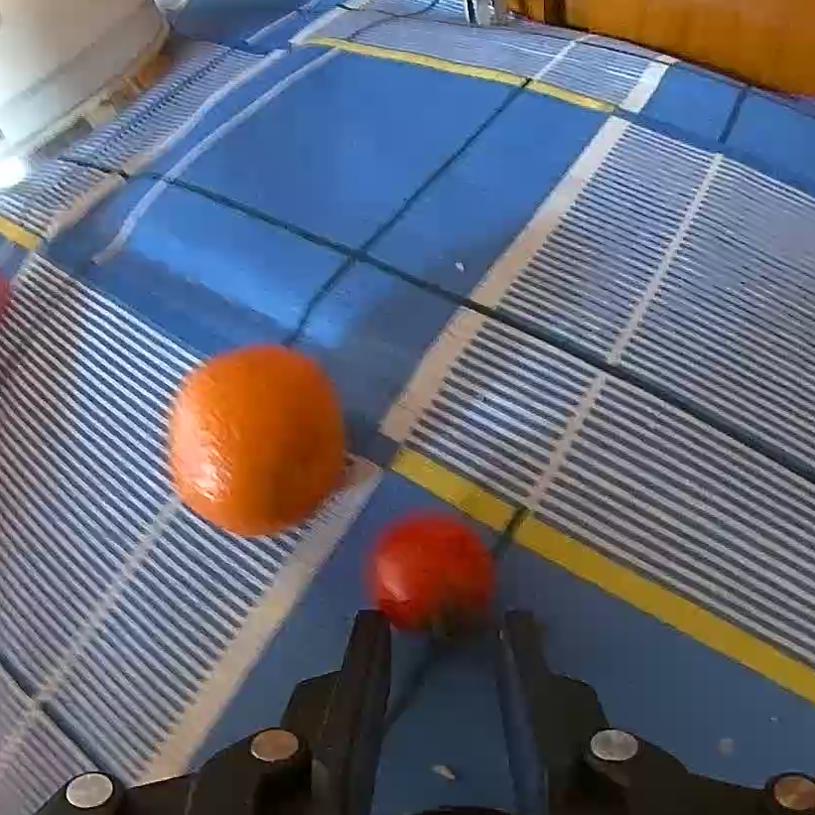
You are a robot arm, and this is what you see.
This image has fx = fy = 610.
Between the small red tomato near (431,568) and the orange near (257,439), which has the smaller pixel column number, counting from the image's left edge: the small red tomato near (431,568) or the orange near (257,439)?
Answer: the orange
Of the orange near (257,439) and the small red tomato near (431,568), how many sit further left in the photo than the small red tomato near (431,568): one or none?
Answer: one
